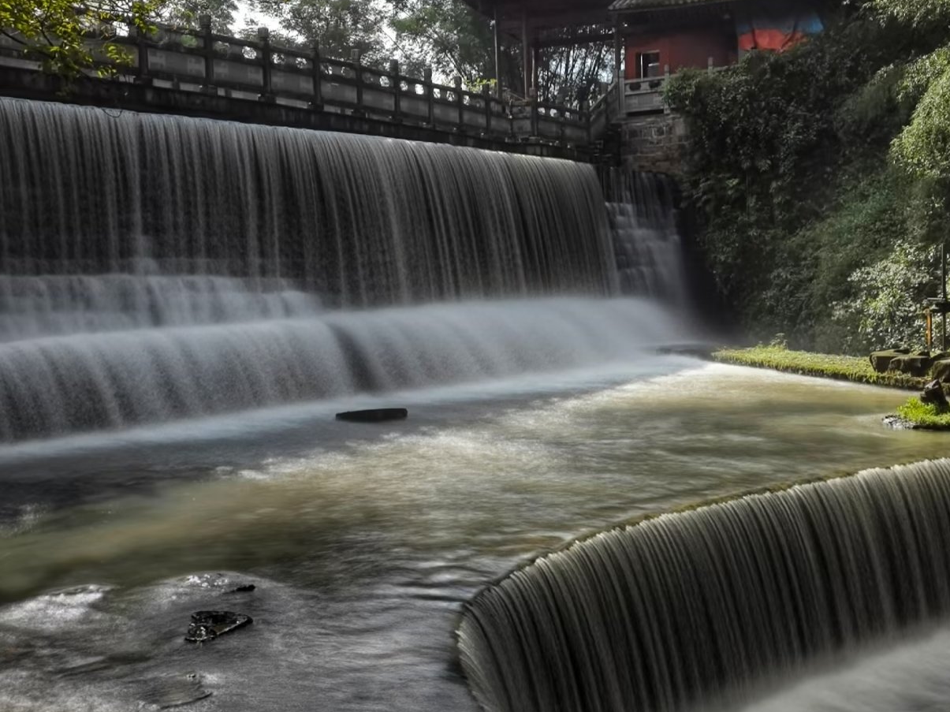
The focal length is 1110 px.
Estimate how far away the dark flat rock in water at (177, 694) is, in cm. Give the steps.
Opposite edges: (150, 701), (204, 679)
Real span ≈ 23.5 cm
Span in pixels = √((204 − 150)² + (701 − 679)²) = 58 px
Distance = focal length × real span / span in pixels = 1110 × 23.5 / 58 = 449.7 cm
